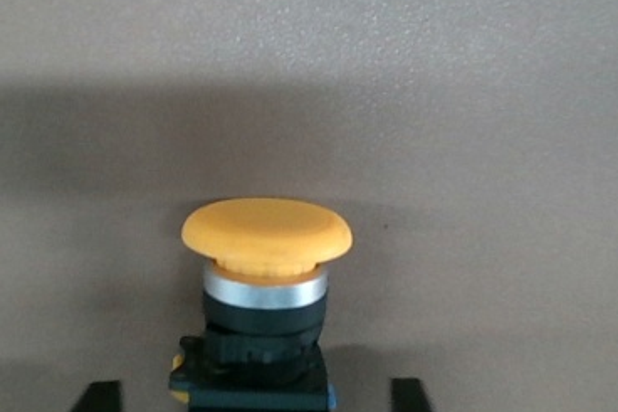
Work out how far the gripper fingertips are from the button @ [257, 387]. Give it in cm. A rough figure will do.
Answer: 3 cm
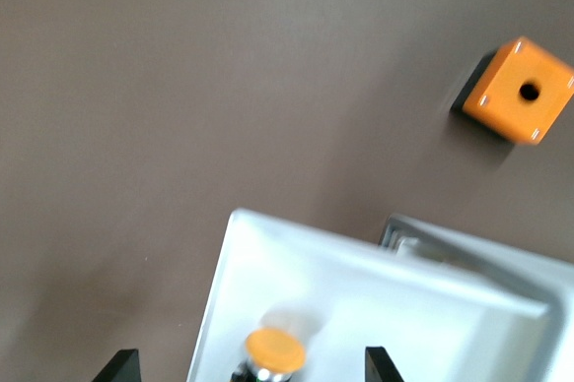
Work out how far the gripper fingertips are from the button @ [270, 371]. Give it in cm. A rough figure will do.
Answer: 8 cm
